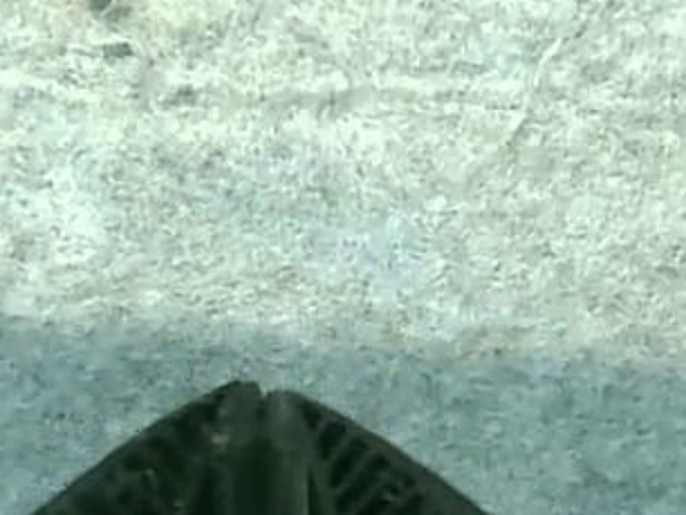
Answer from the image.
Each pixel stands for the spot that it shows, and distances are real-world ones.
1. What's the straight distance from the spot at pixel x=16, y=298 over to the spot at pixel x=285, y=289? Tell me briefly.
5.1 centimeters or so.
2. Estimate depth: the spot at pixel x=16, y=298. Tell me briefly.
Looks like 19.3 centimeters.
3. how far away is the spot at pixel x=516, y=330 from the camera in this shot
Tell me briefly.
Roughly 19.4 centimeters from the viewpoint.
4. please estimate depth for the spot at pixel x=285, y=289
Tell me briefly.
It's about 19.3 centimeters away.
